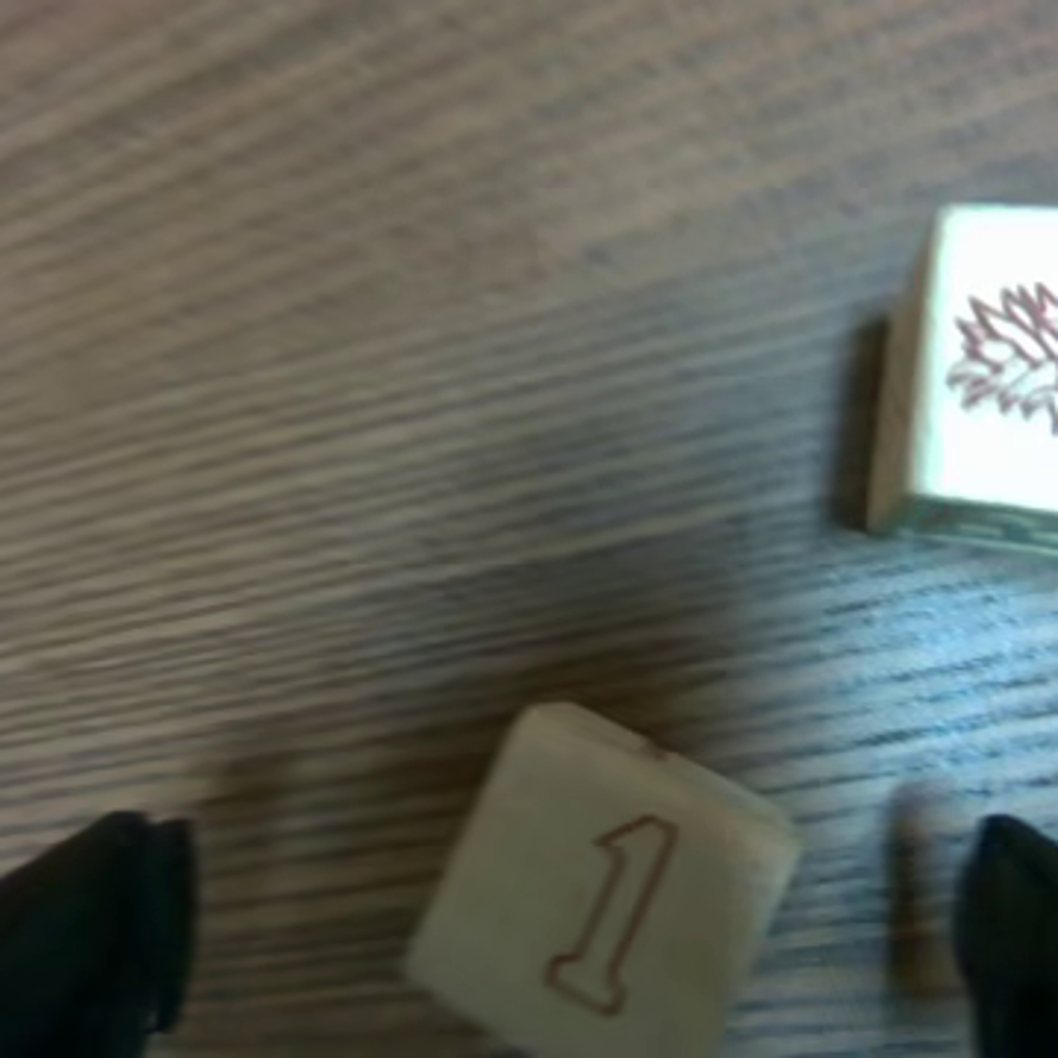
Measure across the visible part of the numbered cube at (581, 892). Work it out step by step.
True span ≈ 3.0 cm
Opposite edges: (463, 838), (746, 968)
Span in pixels = sqrt((746 - 463)^2 + (968 - 838)^2) = 311 px
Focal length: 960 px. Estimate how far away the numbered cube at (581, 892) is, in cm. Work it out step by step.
Depth = focal length * true span / span in pixels = 960 * 3.0 / 311 = 9.3 cm
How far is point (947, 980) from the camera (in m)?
0.11
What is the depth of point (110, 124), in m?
0.16
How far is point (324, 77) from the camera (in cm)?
15.0
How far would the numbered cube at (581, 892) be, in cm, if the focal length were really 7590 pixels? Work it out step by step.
Depth = focal length * true span / span in pixels = 7590 * 3.0 / 311 = 73.2 cm
